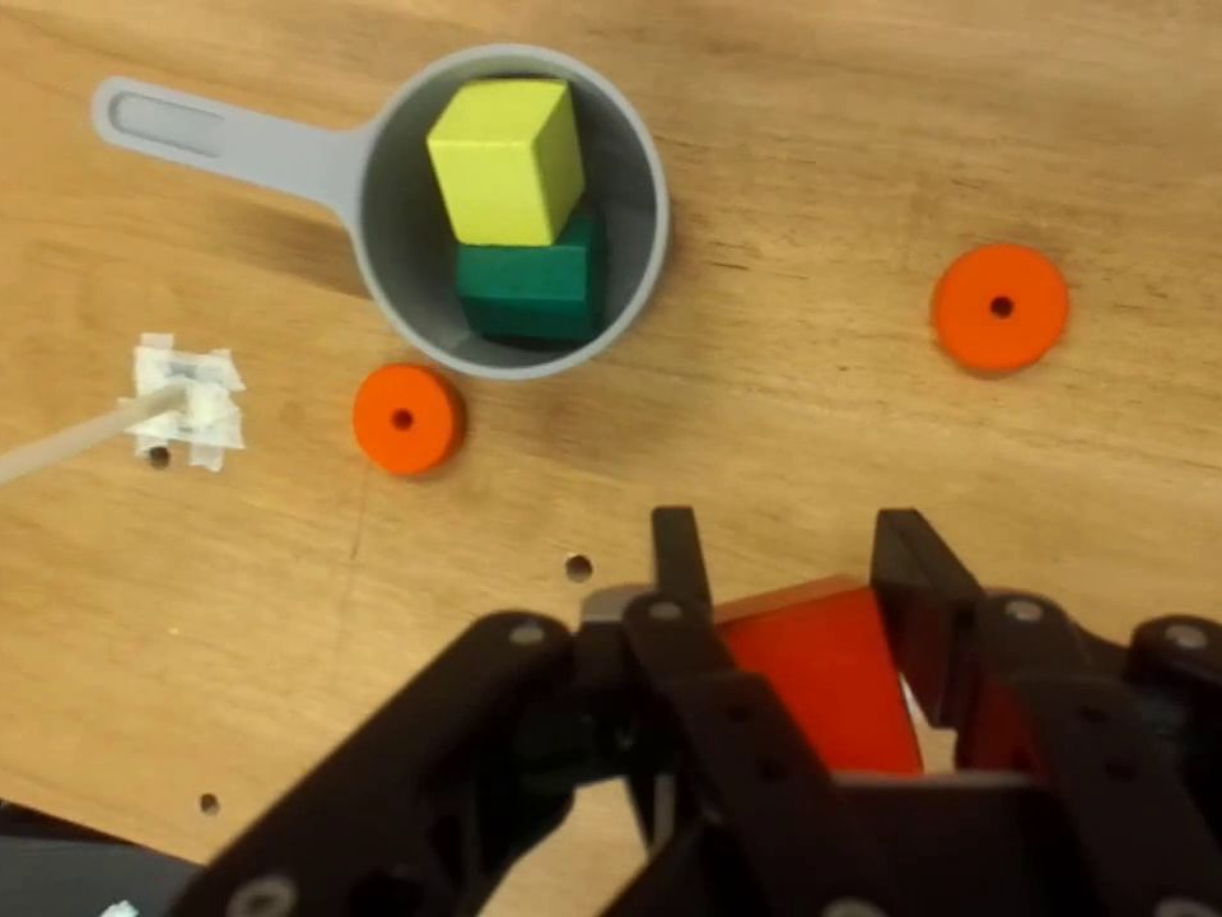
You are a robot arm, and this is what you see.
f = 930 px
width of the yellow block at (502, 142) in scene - 4.1 centimeters.
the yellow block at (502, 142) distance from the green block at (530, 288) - 4.4 centimeters.
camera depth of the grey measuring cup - 25.3 centimeters.
